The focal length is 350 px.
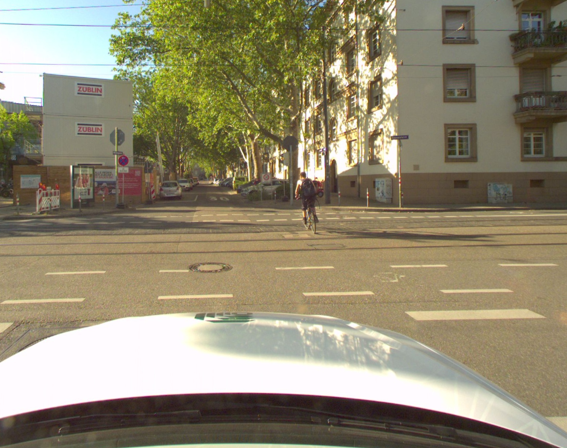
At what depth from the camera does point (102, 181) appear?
21.8m

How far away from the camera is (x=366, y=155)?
2359 cm

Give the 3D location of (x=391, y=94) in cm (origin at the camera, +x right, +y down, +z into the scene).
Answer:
(575, -712, 2024)

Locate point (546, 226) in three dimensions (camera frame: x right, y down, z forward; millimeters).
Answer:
(7736, -50, 12534)

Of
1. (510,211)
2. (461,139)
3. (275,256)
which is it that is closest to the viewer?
(275,256)

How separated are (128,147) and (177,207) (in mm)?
8084

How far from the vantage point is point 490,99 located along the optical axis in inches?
818

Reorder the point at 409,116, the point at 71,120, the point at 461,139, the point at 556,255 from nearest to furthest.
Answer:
1. the point at 556,255
2. the point at 409,116
3. the point at 71,120
4. the point at 461,139

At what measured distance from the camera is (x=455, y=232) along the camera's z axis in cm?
1098

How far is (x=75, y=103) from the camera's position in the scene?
21.7 metres

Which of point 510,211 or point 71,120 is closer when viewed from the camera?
point 510,211

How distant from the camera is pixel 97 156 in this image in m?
22.9

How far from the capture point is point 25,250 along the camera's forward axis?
722 centimetres

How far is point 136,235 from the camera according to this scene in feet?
32.6

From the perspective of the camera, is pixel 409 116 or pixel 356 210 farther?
pixel 409 116

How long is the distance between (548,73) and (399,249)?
19.7 metres

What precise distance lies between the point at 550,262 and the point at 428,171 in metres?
13.7

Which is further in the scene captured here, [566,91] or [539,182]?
[539,182]

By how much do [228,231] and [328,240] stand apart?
3092 mm

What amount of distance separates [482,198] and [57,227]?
68.3 feet

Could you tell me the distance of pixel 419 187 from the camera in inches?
804

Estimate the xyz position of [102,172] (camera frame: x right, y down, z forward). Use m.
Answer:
(-12.16, -3.32, 21.74)

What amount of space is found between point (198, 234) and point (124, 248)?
2612mm
